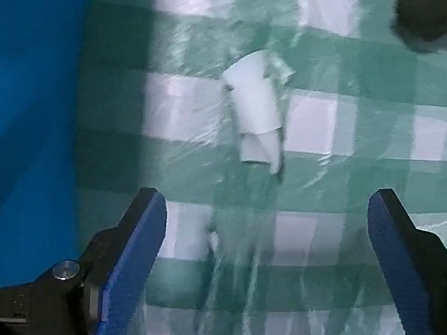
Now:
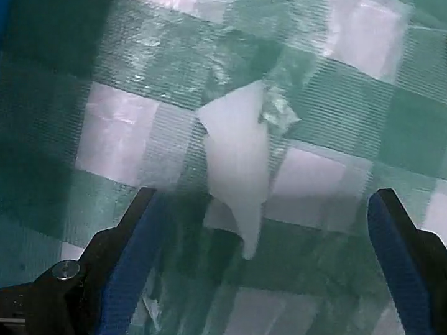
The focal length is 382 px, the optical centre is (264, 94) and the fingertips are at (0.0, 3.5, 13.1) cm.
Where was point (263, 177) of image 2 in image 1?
[276, 117]
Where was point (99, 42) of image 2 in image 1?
[147, 45]
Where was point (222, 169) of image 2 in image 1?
[246, 116]
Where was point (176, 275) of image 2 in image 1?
[226, 206]
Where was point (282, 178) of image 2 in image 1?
[291, 116]
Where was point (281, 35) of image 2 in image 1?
[270, 18]
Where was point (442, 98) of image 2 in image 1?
[402, 42]
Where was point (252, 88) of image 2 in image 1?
[254, 56]
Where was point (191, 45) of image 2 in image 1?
[211, 35]
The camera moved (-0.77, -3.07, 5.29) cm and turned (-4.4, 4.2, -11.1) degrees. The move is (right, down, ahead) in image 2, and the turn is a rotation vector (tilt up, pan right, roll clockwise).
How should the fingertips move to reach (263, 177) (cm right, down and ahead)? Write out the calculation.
Match in image 1: (276, 117)
Lens distortion: small
With the camera's turn undone = (276, 117) rotated by (4.4, -4.2, 11.1) degrees = (246, 87)
Disparity in y = 87 - 177 = -90 px
Pixels from centre = 87 - 94 = -7 px
Depth = (focal length · move down - pixels from centre · move ahead) / disparity = (382 · (-3.07) - (-7) · 5.29) / (-90) = (-1172.74 - (-37.03)) / (-90) = -1135.71 / (-90) = 12.6 cm
Right of the camera = (x - centre x) · depth / focal length = (263 - 264) · 12.6 / 382 = 0.0 cm
Down from the camera = (y - centre y) · depth / focal length = (177 - 94) · 12.6 / 382 = 2.7 cm
From the fingertips = (right, down, depth) - fingertips = (0.0, 2.7, 12.6) - (0.0, 3.5, 13.1) = (0.0, -0.8, -0.5) cm
Between the fingers? yes
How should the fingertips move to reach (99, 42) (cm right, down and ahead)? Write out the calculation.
Match in image 1: (147, 45)
Lens distortion: large, but it mostly cancels out here
With the camera's turn undone = (147, 45) rotated by (4.4, -4.2, 11.1) degrees = (129, -12)
Disparity in y = -12 - 42 = -54 px
Pixels from centre = -12 - 94 = -106 px
Depth = (focal length · move down - pixels from centre · move ahead) / disparity = (382 · (-3.07) - (-106) · 5.29) / (-54) = (-1172.74 - (-560.74)) / (-54) = -612 / (-54) = 11.3 cm
Right of the camera ≈ -5.3 cm
Down from the camera ≈ -1.7 cm
From the fingertips = (right, down, depth) - fingertips = (-5.3, -1.7, 11.3) - (0.0, 3.5, 13.1) = (-5.3, -5.2, -1.8) cm
Between the fingers? no
